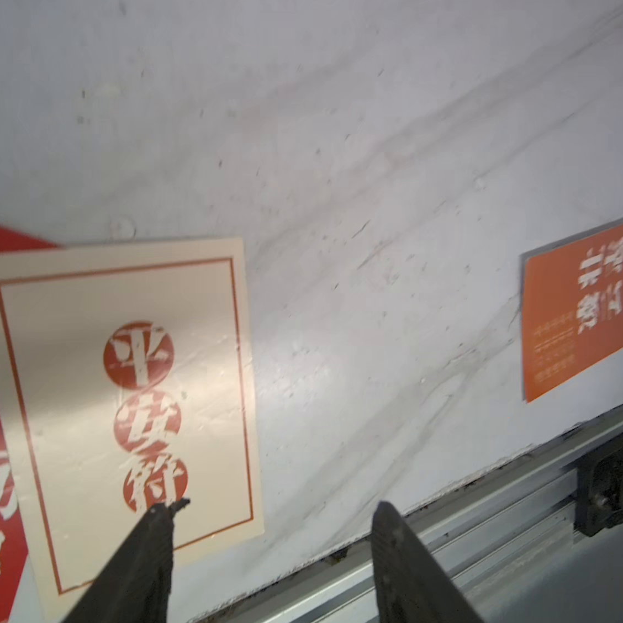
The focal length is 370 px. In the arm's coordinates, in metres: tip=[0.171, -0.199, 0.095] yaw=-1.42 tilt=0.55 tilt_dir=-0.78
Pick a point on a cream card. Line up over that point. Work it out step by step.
Cream card: at (115, 330)
Spot straight below the gripper: (181, 403)
Gap right in the image ≈ -0.025 m
Gap up in the image ≈ 0.033 m
Image right, in the arm's axes = (cos(yaw), sin(yaw)) = (cos(-1.42), sin(-1.42)) = (0.150, -0.989)
Image up, in the arm's axes = (-sin(yaw), cos(yaw)) = (0.989, 0.150)
Move = gap right × image right + gap up × image up = -0.025 × (0.150, -0.989) + 0.033 × (0.989, 0.150) = (0.029, 0.030) m
New position = tip + move = (0.171, -0.199) + (0.029, 0.030) = (0.200, -0.169) m
Distance to move = √(0.029² + 0.030²) = 0.042 m
Already lined up (within 0.02 m)? 0.042 ≥ 0.02, so no
